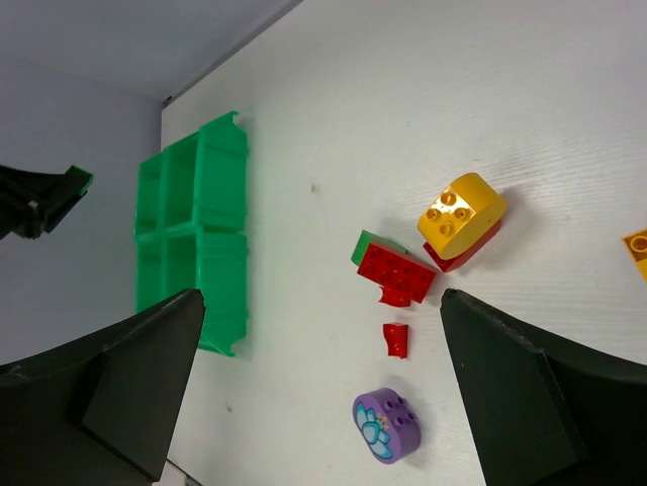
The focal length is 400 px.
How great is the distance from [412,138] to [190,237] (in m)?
0.377

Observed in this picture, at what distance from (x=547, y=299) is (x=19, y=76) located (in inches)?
35.01

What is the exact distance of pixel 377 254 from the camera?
350mm

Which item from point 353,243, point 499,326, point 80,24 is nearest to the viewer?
point 499,326

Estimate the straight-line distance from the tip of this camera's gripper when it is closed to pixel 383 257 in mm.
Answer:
210

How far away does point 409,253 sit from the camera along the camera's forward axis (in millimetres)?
378

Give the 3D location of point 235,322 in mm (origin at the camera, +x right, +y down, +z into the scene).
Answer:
(-118, 112, 553)

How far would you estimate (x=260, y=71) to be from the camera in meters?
0.587

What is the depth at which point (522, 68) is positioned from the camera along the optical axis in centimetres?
31.3

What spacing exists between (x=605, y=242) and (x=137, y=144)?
2.771 ft

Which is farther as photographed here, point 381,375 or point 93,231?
point 93,231

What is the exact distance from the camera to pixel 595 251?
27.0cm

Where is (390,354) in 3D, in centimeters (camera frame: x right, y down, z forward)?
(6.7, 10.7, 37.7)

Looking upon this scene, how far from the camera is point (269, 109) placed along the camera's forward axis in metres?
0.563

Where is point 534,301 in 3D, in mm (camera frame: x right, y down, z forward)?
(161, 45, 296)

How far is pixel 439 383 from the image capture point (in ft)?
1.141

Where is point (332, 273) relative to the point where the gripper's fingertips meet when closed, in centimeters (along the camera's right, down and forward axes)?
(1.4, 1.6, 30.3)

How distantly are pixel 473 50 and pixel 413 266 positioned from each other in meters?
0.195

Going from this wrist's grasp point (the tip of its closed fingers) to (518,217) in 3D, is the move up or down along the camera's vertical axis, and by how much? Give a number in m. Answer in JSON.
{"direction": "up", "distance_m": 0.040}

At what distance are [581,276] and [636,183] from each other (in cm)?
6.9

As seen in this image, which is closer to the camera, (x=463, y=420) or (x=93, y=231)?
(x=463, y=420)

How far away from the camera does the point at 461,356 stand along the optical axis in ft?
0.414

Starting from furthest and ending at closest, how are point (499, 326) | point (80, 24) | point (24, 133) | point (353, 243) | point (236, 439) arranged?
point (24, 133), point (80, 24), point (236, 439), point (353, 243), point (499, 326)

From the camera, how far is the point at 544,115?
29.9 cm

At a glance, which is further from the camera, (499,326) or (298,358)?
(298,358)

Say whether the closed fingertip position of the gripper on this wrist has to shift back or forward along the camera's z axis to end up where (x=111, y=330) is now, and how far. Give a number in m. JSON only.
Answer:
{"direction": "back", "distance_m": 0.048}

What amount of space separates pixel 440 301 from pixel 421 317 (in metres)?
0.025
